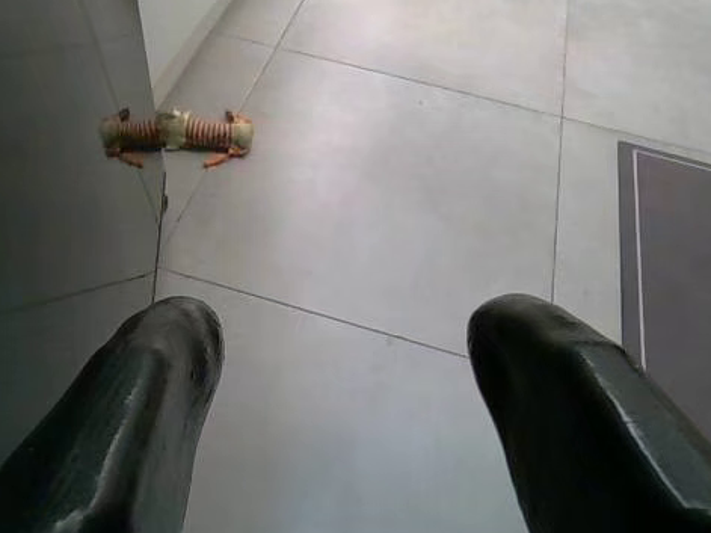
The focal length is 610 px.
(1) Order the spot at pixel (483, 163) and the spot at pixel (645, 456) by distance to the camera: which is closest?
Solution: spot at pixel (645, 456)
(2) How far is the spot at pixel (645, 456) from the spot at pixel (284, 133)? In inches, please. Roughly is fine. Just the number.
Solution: 41
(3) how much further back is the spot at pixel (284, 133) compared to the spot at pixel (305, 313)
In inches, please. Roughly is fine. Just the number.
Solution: 8
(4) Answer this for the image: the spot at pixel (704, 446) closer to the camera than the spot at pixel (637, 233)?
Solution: yes
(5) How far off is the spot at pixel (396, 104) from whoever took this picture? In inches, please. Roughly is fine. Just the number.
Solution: 45
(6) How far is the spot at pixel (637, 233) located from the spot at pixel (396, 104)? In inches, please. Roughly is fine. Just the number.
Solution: 18
